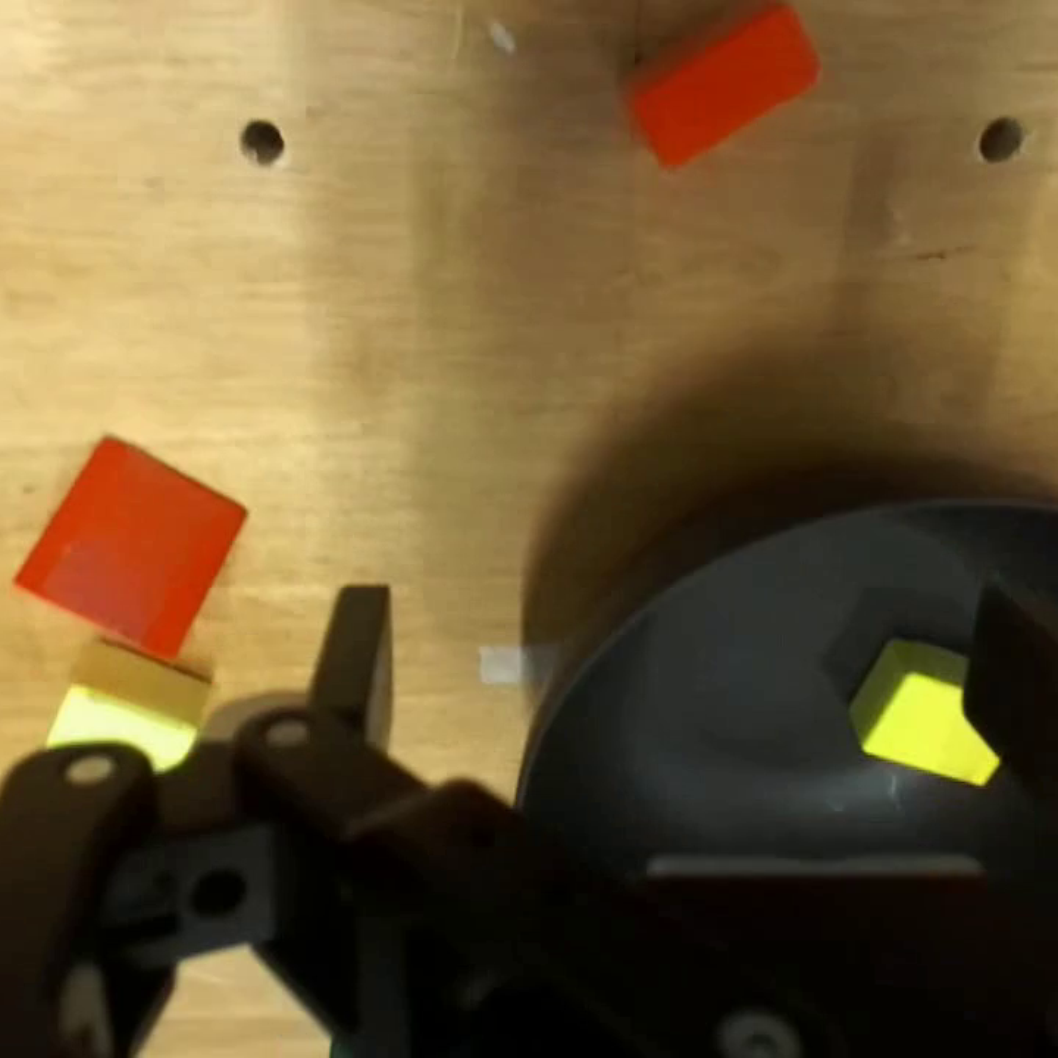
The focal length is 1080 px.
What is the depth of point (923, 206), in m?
0.240
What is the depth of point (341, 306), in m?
0.250
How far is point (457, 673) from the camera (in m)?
0.306
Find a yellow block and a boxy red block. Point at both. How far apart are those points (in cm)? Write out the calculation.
Yellow block: at (914, 729), depth ≈ 28.5 cm
Boxy red block: at (738, 71), depth ≈ 20.5 cm
Gap in the image plane ≈ 15.4 cm
Depth gap = 28.5 - 20.5 = 8.0 cm
Distance = √(gap in the image plane² + depth gap²) = √(15.4² + 8.0²) = 17.4 cm
